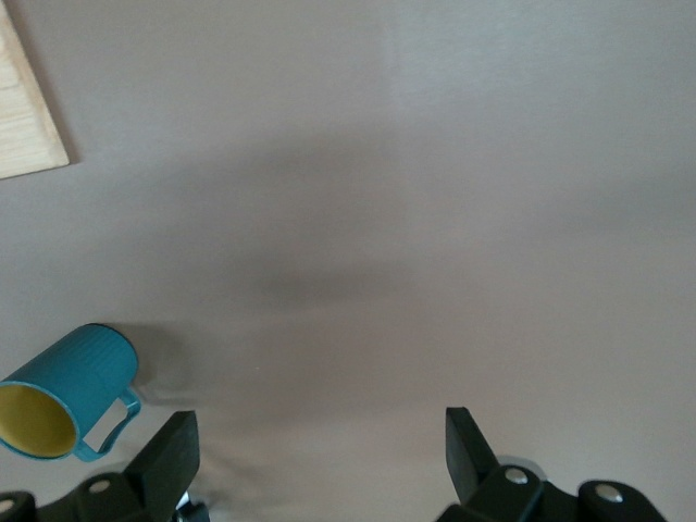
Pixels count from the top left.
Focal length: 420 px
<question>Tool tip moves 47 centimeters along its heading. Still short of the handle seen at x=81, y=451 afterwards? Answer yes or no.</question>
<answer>no</answer>
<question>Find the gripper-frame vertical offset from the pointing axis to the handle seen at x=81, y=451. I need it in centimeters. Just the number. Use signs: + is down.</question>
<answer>13.6</answer>
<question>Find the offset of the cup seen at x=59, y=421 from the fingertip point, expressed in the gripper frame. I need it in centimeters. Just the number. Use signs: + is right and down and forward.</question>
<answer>(-25.5, 11.1, 20.9)</answer>
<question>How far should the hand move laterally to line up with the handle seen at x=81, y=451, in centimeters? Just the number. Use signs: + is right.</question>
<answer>-23.2</answer>
